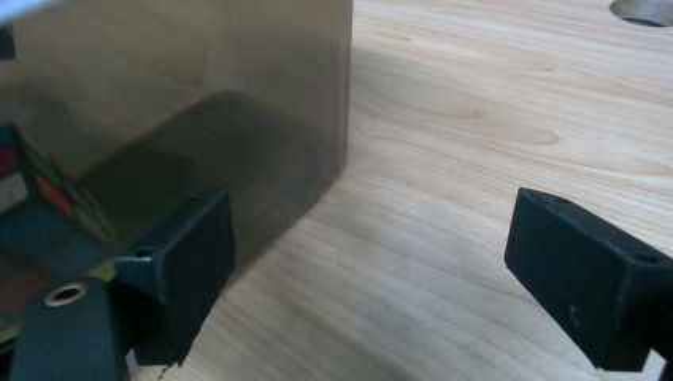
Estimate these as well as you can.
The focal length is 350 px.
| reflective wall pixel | (181, 88) |
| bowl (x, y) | Not visible |
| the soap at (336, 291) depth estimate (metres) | Soap not found |
